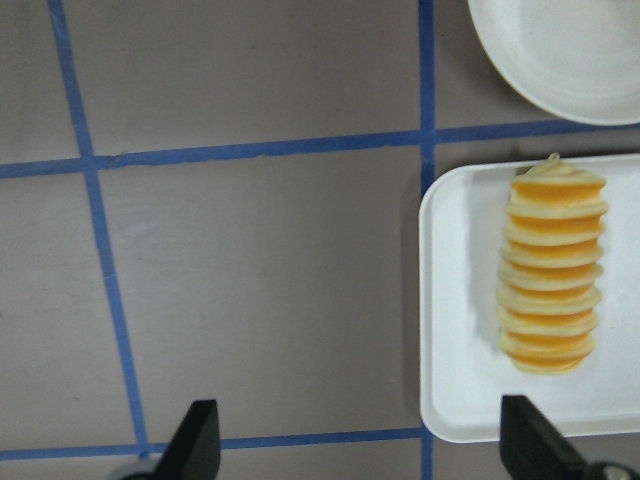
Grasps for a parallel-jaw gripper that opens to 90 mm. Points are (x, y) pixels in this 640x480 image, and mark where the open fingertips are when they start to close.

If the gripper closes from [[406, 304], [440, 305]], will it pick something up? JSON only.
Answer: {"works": true}

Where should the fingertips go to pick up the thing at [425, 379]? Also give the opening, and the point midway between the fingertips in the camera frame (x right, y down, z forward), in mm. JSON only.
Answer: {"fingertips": [[402, 305], [444, 306]], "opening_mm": 31, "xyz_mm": [76, 48, 347]}

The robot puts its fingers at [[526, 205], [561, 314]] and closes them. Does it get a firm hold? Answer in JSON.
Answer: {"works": false, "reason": "too_narrow"}

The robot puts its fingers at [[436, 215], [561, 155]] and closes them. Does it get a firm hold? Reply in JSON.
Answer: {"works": false, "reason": "slips"}

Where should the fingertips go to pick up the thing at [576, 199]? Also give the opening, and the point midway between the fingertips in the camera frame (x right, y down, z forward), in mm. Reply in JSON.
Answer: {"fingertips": [[481, 267], [607, 255]], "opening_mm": 87, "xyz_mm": [155, 14, 323]}

